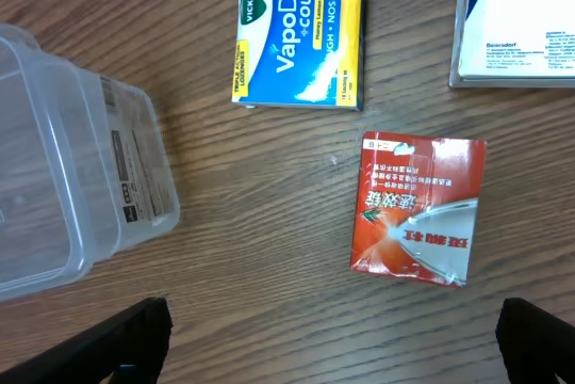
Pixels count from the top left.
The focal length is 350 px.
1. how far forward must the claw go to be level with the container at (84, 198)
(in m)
0.079 m
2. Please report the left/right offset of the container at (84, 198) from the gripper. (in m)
Left by 0.121 m
